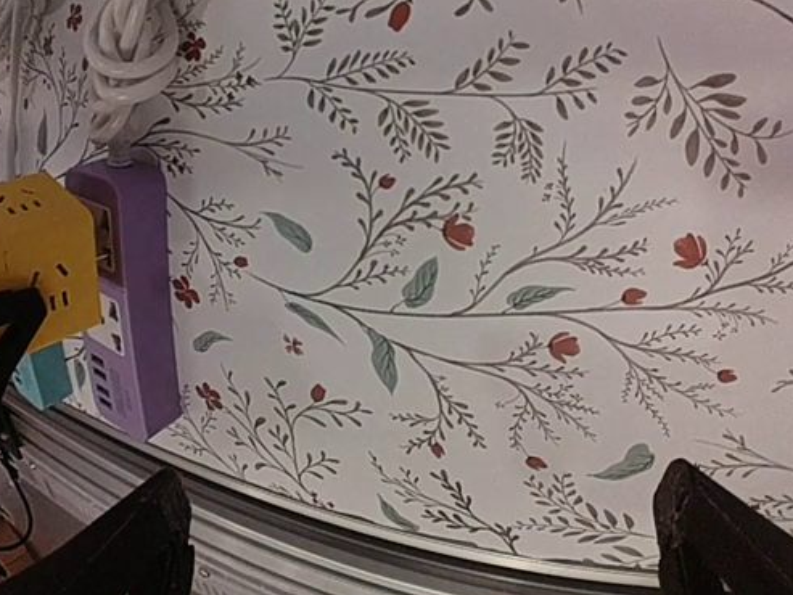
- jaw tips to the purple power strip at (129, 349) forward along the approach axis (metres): 0.14
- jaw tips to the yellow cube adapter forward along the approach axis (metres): 0.09
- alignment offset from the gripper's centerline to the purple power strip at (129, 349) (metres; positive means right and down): [-0.15, 0.08]
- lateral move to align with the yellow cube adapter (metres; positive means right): -0.15
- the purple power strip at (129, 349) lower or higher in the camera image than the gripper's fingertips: higher
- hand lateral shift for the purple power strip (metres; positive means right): -0.15
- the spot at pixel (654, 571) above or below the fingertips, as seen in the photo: below
